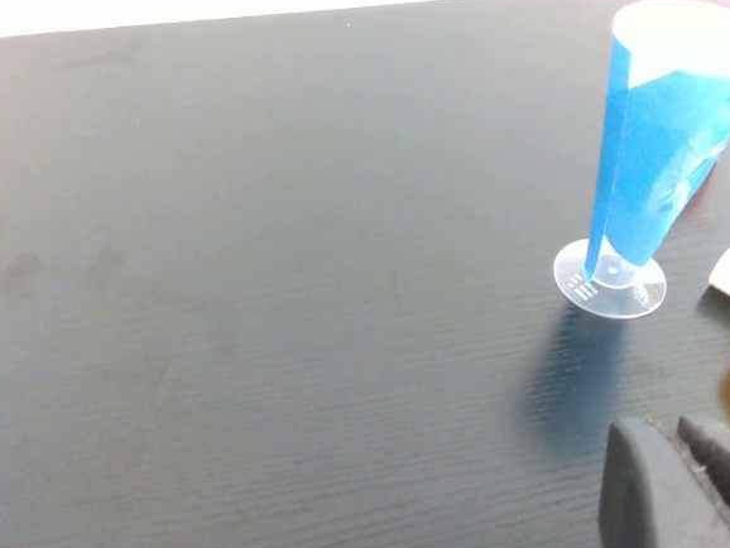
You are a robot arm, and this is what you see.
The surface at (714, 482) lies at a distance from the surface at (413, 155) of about 0.367 metres.
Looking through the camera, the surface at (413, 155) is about 0.447 metres away.
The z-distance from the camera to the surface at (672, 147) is 0.275 metres.
